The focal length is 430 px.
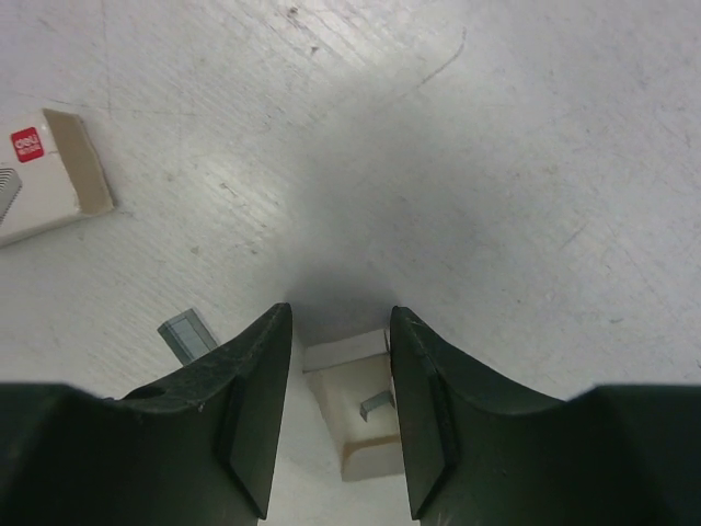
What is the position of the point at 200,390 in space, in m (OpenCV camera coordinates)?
(-0.026, 0.023, 0.076)

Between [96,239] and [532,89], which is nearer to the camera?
[532,89]

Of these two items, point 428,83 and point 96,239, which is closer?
point 428,83

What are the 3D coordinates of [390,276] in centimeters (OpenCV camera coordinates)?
(1.4, 0.5, 14.6)

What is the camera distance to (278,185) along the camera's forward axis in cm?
13.7

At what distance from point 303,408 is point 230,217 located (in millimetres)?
77

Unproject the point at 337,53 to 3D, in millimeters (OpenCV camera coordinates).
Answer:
(-3, -60, 124)

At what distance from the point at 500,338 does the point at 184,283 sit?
11.2cm

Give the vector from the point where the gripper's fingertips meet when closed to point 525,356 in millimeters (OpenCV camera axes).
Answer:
(66, 15, 4)

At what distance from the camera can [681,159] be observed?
0.129m

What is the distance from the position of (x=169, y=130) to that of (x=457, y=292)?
0.106 m

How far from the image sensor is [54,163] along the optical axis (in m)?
0.120

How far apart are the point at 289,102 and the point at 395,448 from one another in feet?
0.419

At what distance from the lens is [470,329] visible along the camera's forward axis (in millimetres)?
151

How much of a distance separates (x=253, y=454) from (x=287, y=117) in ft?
0.306

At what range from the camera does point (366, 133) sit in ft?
0.429

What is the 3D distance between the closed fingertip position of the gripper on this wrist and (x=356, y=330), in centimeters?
0.9

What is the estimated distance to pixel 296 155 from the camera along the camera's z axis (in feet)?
0.439

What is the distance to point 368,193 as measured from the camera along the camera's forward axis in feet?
0.449

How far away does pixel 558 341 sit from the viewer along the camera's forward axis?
151 millimetres

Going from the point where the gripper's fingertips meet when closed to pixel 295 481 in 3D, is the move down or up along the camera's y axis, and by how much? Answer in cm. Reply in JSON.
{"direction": "down", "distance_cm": 7.2}

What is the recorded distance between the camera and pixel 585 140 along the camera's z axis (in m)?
0.129

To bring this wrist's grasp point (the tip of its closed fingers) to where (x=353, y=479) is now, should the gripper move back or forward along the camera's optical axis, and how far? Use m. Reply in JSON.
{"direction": "forward", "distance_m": 0.019}

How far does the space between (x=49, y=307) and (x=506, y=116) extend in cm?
16.9

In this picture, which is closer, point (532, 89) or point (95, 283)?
point (532, 89)
